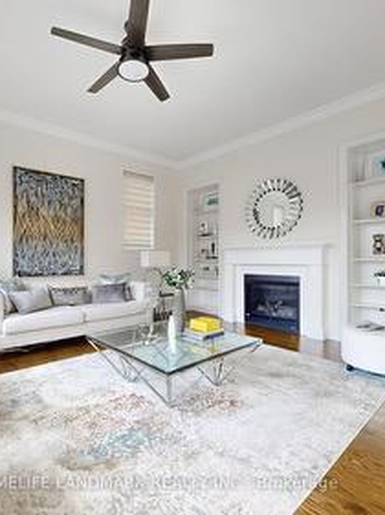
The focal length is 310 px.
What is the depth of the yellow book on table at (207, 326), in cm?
271.1
